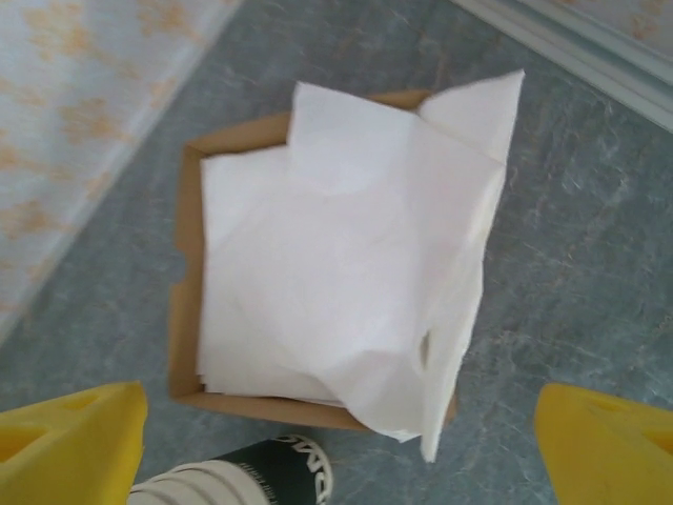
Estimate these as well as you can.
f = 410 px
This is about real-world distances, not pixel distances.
- distance from pixel (623, 404) to pixel (228, 255)? No need to be exact.
- 12 inches
- which one closer to camera, pixel (228, 255) or pixel (513, 421)?
- pixel (513, 421)
- Tell me the distance between pixel (170, 413) and pixel (24, 324). No need to be exact.
- 11 inches
- So how far away from us is pixel (207, 282) in this picture? No need to be exact.
- 14 inches
- depth of pixel (452, 192)
No need to be exact.
- 8 inches
- Checking: how far is pixel (623, 404) from my camera right now? No need to be exact.
- 3 inches
